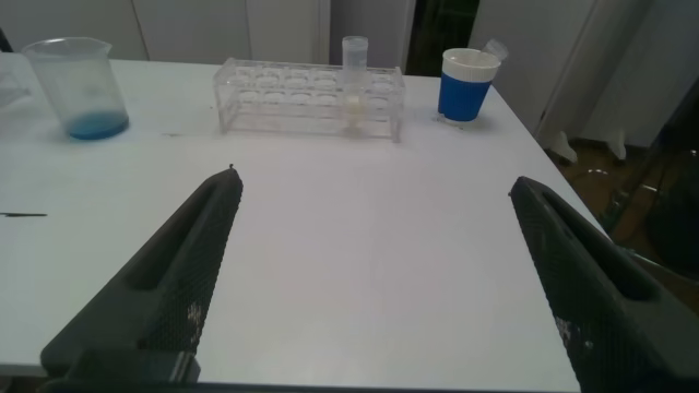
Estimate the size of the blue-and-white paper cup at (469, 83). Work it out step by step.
True size: about 10.0 cm
Endpoints: (466, 120), (472, 50)
Size in pixels = sqrt((472 - 466)^2 + (120 - 50)^2) = 70 px
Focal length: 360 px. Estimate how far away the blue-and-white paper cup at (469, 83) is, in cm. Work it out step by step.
Depth = focal length * true size / size in pixels = 360 * 10.0 / 70 = 51.4 cm
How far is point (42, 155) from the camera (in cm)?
41.5
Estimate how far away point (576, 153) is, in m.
1.784
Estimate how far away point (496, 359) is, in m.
0.257
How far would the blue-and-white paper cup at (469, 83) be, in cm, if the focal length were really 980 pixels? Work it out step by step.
Depth = focal length * true size / size in pixels = 980 * 10.0 / 70 = 140.0 cm
